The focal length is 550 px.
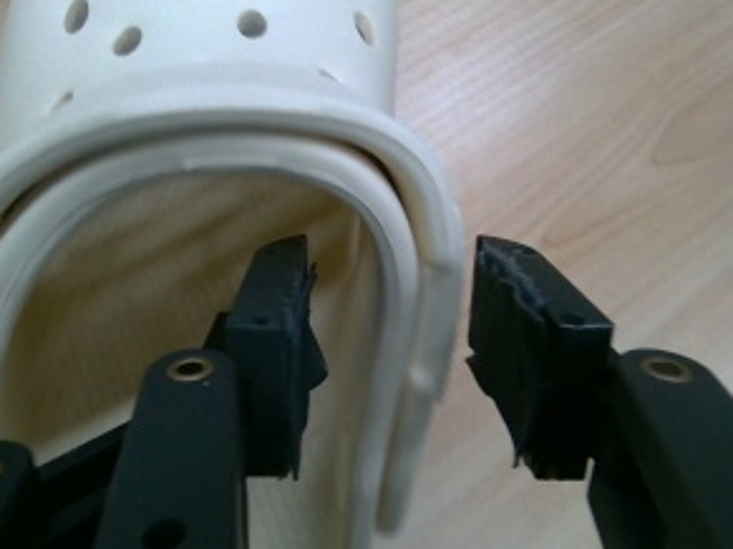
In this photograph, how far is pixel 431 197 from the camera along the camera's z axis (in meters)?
0.096

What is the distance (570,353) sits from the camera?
0.253 feet

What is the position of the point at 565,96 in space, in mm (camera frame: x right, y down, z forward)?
(74, -66, 208)

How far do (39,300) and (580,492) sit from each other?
0.173m

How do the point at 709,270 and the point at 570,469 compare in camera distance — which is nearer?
the point at 570,469

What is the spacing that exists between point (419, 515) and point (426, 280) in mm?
88

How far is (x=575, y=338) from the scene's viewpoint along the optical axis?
0.251ft

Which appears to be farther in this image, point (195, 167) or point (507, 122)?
point (507, 122)

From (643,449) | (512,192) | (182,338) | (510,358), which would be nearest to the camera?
(643,449)

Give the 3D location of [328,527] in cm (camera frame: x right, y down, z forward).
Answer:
(-1.1, 7.2, 15.4)

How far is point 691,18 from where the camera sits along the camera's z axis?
231 millimetres

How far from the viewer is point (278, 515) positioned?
0.498 ft

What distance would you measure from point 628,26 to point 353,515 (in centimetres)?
21.0

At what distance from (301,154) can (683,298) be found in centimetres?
17.0

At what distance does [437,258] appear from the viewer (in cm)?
10.4

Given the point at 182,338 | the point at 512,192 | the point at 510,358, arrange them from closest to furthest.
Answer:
the point at 510,358 < the point at 182,338 < the point at 512,192

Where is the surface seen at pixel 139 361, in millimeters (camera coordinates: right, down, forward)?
(-65, 25, 153)

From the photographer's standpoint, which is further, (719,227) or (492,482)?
(719,227)

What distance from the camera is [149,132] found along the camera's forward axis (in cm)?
7.8

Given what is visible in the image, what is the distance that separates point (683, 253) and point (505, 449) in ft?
0.329

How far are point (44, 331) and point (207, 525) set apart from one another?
0.411ft

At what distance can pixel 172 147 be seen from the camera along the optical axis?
8.4 cm

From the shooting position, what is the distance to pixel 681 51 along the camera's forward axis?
22.6 cm
